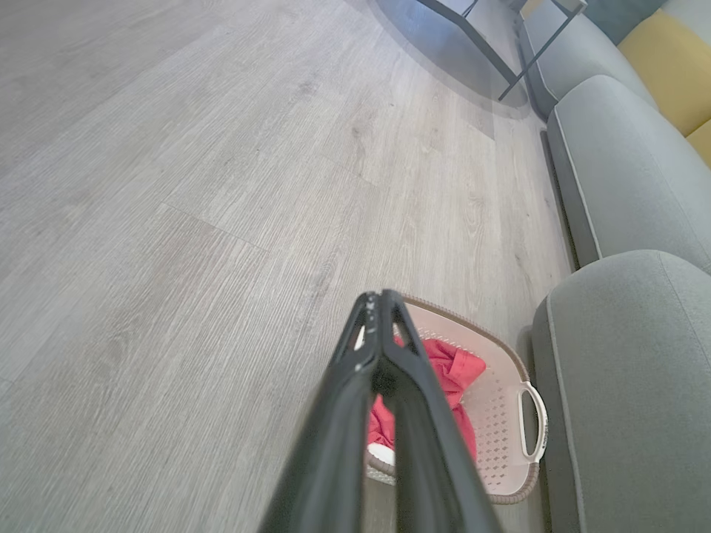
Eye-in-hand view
**Question:** Less than 14 inches from the camera: is that where the spot at pixel 244,93 is? Write 1 for yes and 0 for no.
**Answer:** 0

**Question:** How far into the scene is the spot at pixel 163,206, counting from the camera?
**Answer:** ~24 inches

**Question:** Which is the closer of the two, the spot at pixel 473,62 or the spot at pixel 410,175?
**Answer:** The spot at pixel 410,175

**Question:** which of the spot at pixel 44,298 and the spot at pixel 605,252 does the camera see from farther away
**Answer:** The spot at pixel 605,252

**Question:** From the viewpoint of this shot, is the spot at pixel 554,443 under 13 inches away? Write 1 for yes and 0 for no.
**Answer:** 0

